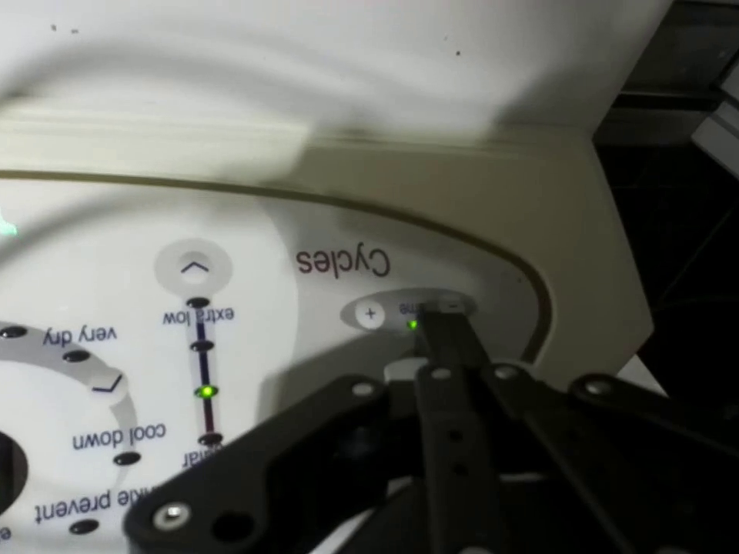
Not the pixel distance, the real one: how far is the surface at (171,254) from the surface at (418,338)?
75 millimeters
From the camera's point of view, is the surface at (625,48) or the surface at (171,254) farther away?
the surface at (625,48)
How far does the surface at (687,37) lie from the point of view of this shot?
1286 millimeters
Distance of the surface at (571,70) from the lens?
220 millimeters
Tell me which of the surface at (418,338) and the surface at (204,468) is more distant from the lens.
the surface at (418,338)
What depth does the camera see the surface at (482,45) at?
201 millimeters
